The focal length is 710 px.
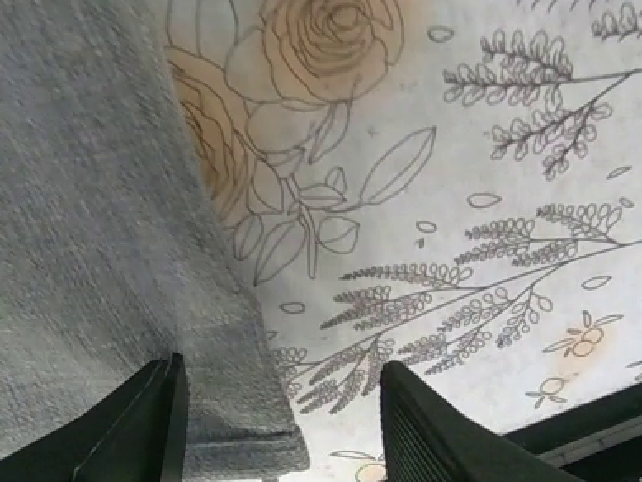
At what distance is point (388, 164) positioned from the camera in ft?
0.48

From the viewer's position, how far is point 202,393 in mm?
159

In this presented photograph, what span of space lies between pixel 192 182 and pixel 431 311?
64mm

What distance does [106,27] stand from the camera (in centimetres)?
12.4

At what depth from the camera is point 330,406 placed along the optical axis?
176 millimetres

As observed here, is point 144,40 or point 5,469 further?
point 144,40

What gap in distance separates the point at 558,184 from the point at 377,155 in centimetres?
4.0

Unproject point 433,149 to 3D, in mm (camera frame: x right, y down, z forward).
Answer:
(23, -18, 147)

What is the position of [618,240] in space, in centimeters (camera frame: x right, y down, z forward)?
(6.7, 0.0, 16.2)

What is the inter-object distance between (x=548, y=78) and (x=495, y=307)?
0.176 ft

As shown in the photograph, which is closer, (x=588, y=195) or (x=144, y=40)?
(x=144, y=40)

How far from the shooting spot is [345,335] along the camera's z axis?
16.6 cm

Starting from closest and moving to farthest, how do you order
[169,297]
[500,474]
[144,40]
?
1. [500,474]
2. [144,40]
3. [169,297]

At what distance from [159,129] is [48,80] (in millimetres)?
21

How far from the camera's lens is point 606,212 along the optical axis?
0.520 ft

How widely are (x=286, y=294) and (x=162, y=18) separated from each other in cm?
6.4

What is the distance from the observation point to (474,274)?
0.16 m

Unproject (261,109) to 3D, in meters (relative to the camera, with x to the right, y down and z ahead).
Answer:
(-0.012, -0.025, 0.139)

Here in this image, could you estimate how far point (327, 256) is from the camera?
156 mm

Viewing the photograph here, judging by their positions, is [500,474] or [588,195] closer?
[500,474]

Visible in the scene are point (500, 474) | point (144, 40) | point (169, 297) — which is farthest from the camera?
point (169, 297)

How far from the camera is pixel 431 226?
0.509ft

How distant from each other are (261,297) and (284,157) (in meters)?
0.03
